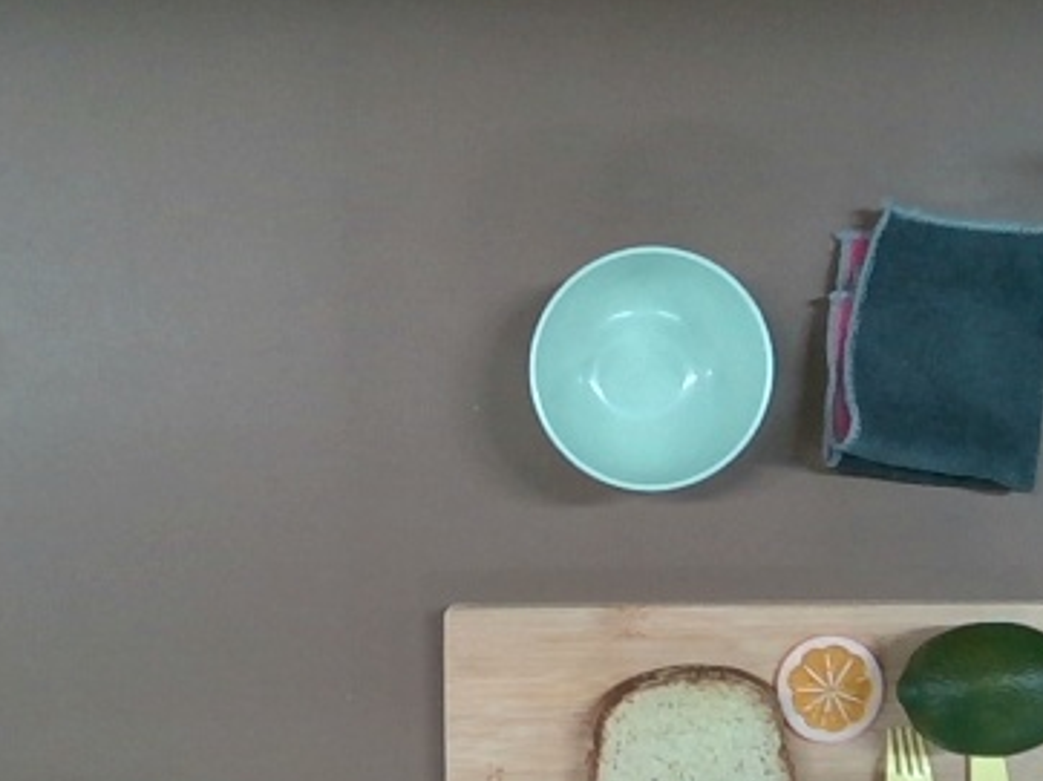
Quick one: is the orange slice under 3cm wide? Answer in JSON.
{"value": false}
Straight-line distance, the orange slice at (x=834, y=690) to the cutting board at (x=531, y=670)? In cm, please. Answer in JSON.
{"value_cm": 16.1}
